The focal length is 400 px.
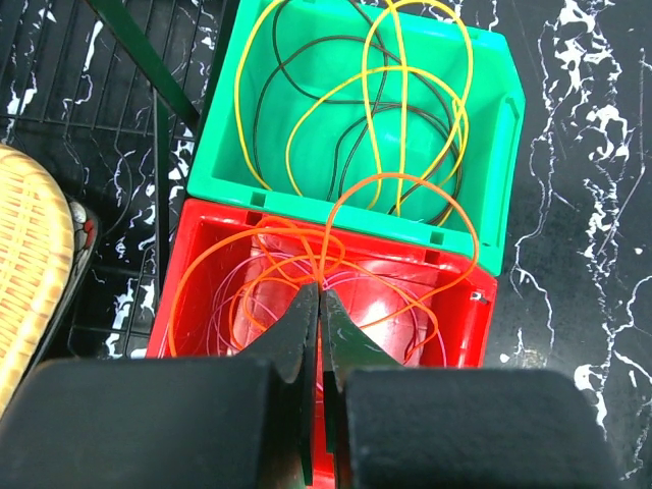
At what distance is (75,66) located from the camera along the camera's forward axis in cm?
27.8

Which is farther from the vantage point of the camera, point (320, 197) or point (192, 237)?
point (320, 197)

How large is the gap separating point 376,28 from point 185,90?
14.5 cm

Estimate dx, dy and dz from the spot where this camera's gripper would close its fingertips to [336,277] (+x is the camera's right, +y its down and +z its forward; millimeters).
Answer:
(8, 0, 114)

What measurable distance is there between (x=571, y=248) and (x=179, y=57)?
0.310 m

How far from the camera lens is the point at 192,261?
0.191m

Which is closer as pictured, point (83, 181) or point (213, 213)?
point (213, 213)

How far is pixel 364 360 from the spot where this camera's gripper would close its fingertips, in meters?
0.068

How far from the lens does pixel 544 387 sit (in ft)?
0.108

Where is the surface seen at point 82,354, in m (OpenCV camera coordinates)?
(-0.159, 0.069, 0.255)

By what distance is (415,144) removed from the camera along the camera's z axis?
28.0cm

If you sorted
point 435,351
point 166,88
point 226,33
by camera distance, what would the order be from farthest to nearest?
point 435,351, point 226,33, point 166,88

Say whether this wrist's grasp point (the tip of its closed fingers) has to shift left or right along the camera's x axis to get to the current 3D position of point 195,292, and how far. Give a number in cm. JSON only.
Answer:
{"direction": "left", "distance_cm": 6.6}

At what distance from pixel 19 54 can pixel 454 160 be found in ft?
1.033

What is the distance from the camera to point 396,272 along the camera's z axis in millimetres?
264

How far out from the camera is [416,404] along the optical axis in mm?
32

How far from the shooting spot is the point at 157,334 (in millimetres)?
183

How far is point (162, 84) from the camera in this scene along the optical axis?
170 millimetres

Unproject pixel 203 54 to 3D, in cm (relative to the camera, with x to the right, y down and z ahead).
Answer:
(-8.9, -13.9, 28.3)

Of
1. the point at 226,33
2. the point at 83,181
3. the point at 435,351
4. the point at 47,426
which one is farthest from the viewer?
the point at 83,181

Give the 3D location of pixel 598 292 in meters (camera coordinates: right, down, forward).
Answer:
(0.190, 0.031, 0.275)

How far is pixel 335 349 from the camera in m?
0.088

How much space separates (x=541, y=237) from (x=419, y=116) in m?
0.122

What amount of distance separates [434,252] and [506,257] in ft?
0.358

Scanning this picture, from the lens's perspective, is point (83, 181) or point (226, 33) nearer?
point (226, 33)

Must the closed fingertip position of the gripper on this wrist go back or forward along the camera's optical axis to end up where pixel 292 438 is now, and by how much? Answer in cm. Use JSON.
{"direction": "back", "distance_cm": 9.5}

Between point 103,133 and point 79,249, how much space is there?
10.1cm
